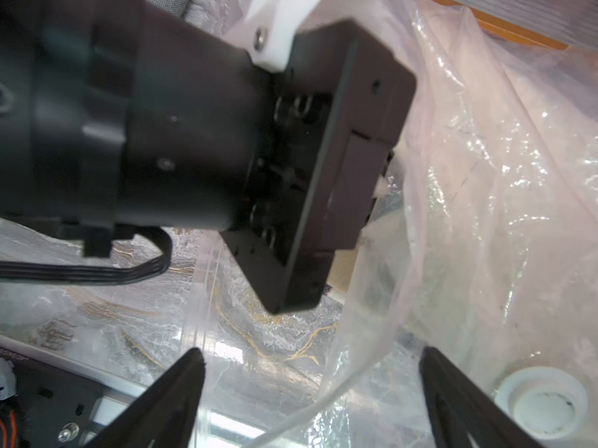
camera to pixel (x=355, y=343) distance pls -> around 0.264 m
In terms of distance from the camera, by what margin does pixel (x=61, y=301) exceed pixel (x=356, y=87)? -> around 0.212 m
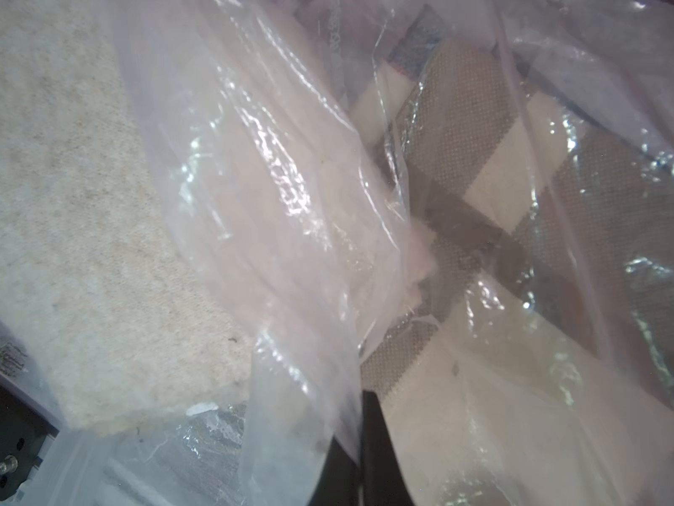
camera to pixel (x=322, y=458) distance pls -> around 0.222 m
